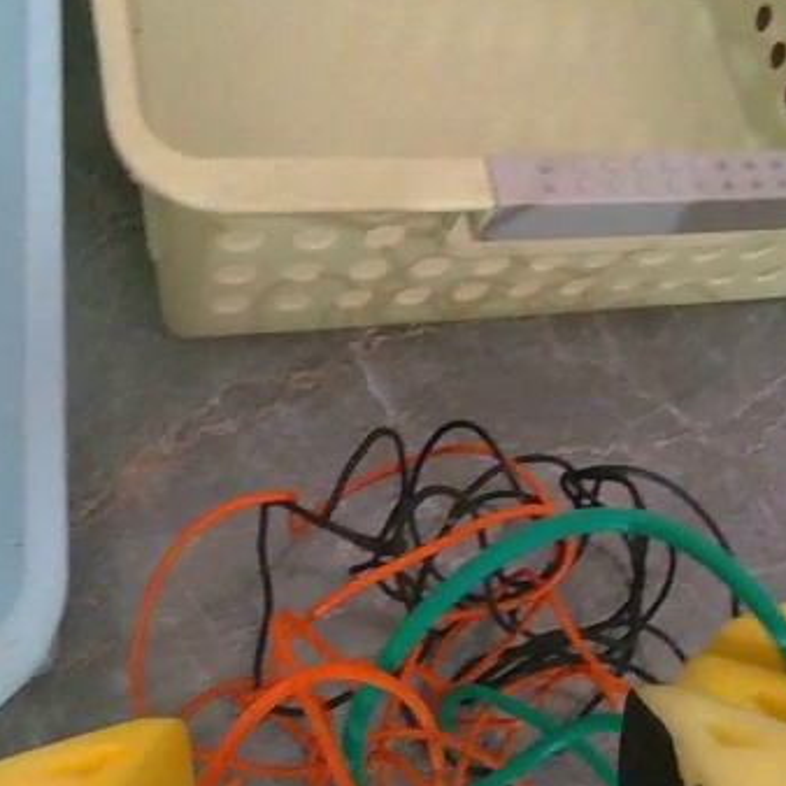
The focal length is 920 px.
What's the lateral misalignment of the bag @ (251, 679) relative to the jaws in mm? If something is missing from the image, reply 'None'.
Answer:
None
Locate a pale green basket with one point. If something is missing from the image, reply 'None'.
Answer:
(338, 268)
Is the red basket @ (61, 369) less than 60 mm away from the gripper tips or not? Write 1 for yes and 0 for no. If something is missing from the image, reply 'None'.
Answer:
None
